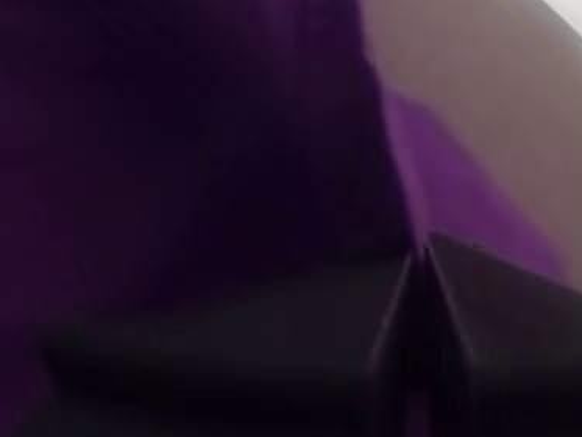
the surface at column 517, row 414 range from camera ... 3.8 cm
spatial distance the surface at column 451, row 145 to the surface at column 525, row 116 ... 4.4 cm
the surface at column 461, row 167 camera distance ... 23.1 cm
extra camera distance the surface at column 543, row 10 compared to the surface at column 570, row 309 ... 20.3 cm
